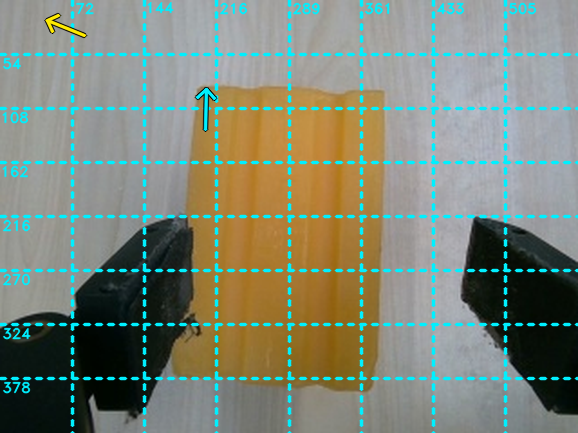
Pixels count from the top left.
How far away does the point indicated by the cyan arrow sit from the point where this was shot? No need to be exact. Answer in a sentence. The point indicated by the cyan arrow appears at a camera distance of 147mm.
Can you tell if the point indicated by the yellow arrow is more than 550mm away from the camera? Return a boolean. False
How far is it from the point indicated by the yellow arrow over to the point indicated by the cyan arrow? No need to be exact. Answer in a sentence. The segment joining the point indicated by the yellow arrow and the point indicated by the cyan arrow has a length of 184mm.
